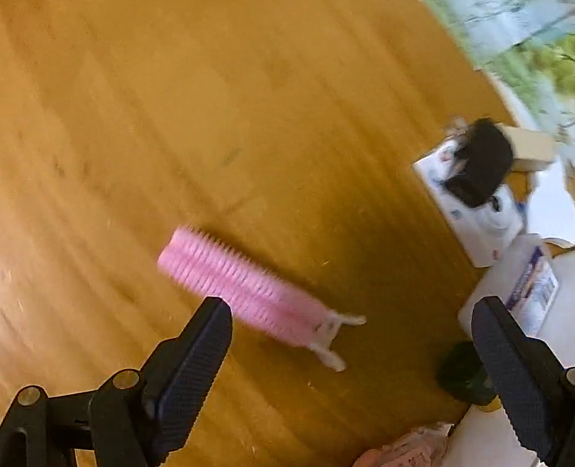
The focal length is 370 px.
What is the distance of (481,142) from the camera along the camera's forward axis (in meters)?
0.20

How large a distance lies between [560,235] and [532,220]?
3.0cm

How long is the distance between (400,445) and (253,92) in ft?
0.75

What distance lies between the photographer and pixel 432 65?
0.844 ft

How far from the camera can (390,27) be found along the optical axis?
0.25 metres

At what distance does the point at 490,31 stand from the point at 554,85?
99 millimetres

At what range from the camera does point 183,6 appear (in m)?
0.20

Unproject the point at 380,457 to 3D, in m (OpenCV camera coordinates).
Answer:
(0.049, 0.134, 0.188)

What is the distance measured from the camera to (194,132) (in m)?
0.19

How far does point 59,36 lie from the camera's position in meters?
0.17

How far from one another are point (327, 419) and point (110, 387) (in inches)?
6.07

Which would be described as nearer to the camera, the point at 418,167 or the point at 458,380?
the point at 458,380

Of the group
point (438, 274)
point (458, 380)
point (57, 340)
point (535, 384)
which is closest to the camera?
point (535, 384)

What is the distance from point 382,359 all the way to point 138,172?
17.3 centimetres

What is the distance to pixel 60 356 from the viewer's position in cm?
15.6

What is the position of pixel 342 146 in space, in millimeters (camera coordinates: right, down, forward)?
(33, -52, 220)

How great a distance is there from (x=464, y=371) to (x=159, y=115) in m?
0.23

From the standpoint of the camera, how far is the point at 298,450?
188 mm

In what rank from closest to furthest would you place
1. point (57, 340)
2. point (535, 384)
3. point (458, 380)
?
point (535, 384), point (57, 340), point (458, 380)

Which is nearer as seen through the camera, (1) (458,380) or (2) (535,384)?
(2) (535,384)

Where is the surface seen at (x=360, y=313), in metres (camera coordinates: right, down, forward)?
(0.041, 0.047, 0.210)

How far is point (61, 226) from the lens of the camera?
0.539ft

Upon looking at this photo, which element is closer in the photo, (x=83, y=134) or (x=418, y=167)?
(x=83, y=134)
